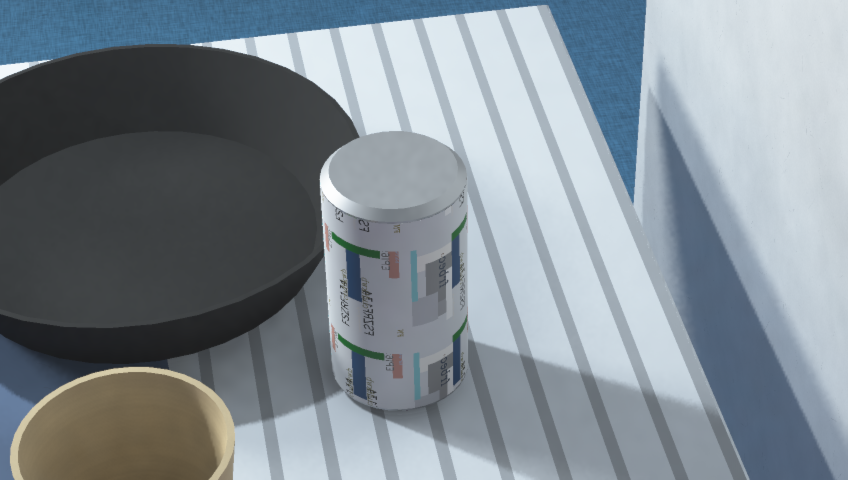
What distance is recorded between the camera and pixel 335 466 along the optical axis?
0.891 metres

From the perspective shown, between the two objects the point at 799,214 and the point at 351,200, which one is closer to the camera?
the point at 351,200

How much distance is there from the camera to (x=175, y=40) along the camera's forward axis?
8.483 ft

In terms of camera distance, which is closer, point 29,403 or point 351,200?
point 351,200

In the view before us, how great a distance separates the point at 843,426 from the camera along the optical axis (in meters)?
0.947

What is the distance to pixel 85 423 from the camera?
0.790 metres

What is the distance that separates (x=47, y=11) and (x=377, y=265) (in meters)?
1.885

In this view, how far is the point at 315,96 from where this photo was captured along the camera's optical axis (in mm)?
1049

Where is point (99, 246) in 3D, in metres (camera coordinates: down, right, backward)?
(0.003, -0.170, -1.012)

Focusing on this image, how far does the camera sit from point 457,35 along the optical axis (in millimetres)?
1170

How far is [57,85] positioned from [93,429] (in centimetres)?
33.3

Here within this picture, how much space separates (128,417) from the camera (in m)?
0.797

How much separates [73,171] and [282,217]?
0.125m

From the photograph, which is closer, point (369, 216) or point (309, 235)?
point (369, 216)

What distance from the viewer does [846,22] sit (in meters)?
0.874

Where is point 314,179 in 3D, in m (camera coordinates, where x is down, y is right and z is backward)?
(-0.033, -0.059, -1.042)

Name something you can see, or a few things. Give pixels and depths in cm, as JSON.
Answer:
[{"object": "can", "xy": [396, 269], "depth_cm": 85.8}]

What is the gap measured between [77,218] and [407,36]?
250 millimetres
